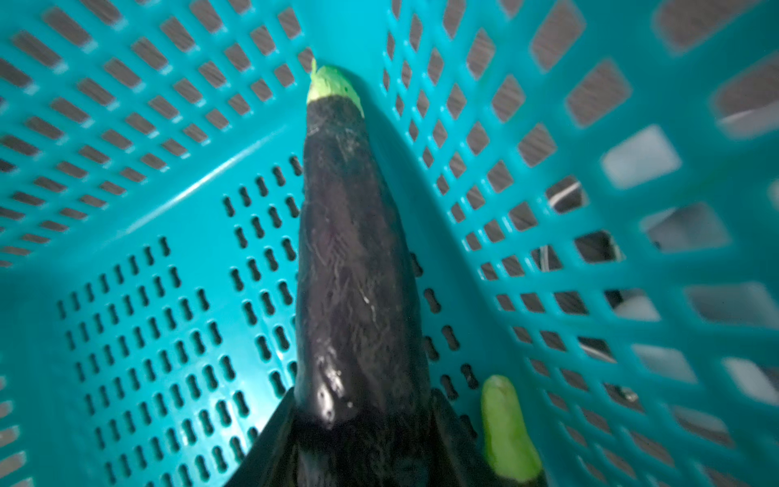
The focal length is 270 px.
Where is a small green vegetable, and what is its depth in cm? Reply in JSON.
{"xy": [506, 431], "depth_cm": 8.8}
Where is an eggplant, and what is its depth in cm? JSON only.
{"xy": [353, 252], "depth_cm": 7.2}
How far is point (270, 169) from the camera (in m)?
0.124
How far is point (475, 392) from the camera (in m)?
0.104
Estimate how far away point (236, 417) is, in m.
0.117
